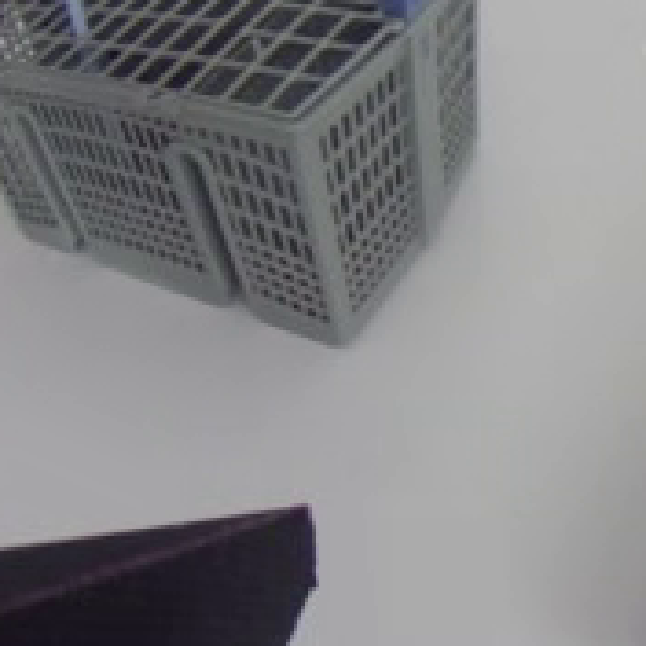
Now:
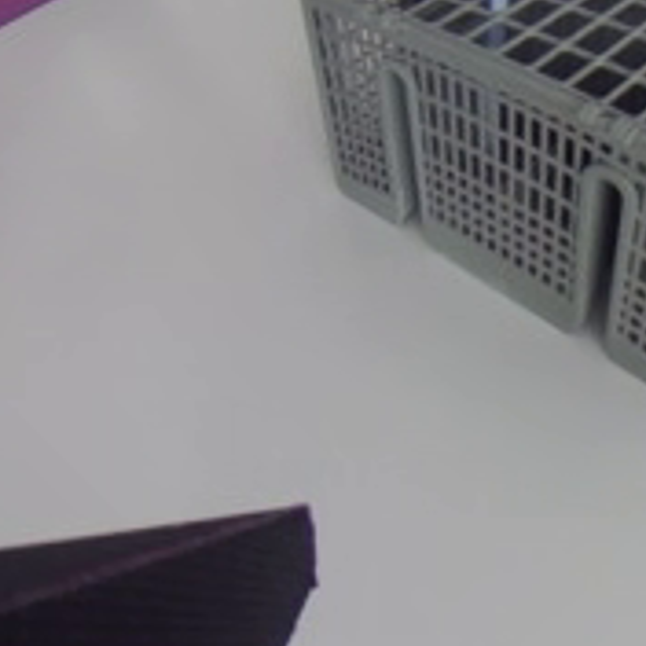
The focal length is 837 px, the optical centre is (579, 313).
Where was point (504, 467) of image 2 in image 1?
[182, 437]
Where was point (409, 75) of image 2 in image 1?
[30, 113]
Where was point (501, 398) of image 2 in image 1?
[172, 377]
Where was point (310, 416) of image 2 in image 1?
[22, 436]
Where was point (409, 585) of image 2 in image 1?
hidden
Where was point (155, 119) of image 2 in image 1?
out of view
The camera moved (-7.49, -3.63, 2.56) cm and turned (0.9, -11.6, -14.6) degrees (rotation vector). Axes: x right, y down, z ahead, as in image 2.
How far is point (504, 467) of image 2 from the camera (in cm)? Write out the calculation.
Same point in image 1: (182, 437)
Lens distortion: too large to triangulate
Depth by eye ≈ 30.4 cm
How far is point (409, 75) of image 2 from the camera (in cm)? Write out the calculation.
Same point in image 1: (30, 113)
Lens distortion: too large to triangulate
Depth by eye ≈ 29.8 cm
